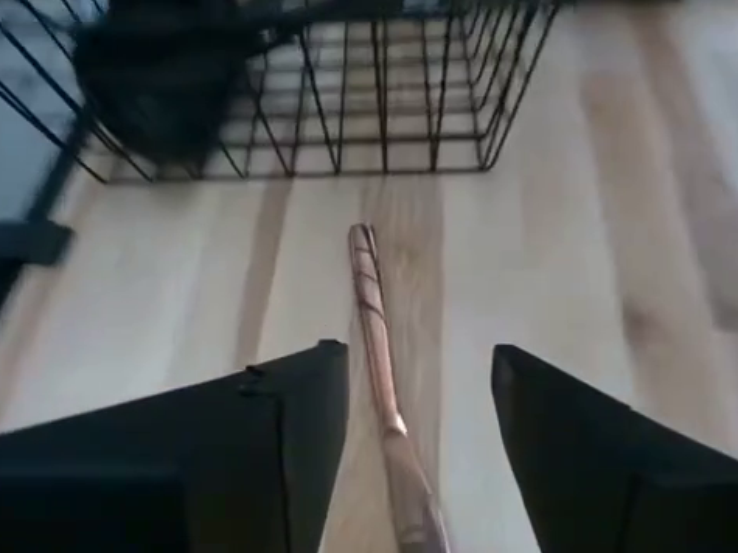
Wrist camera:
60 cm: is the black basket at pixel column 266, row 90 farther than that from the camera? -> No.
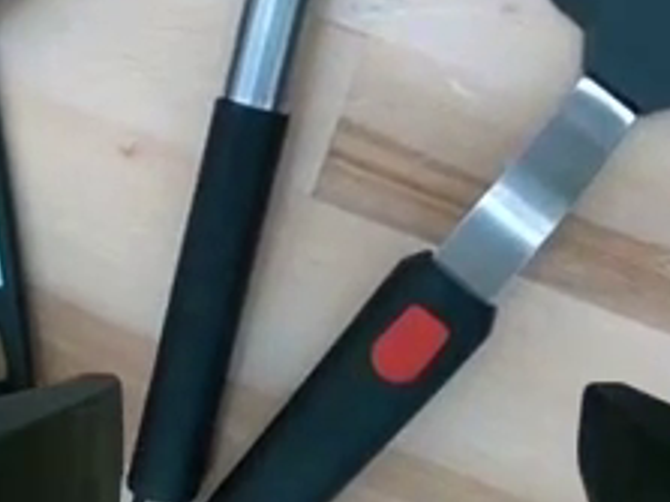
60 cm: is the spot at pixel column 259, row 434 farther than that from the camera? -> No.
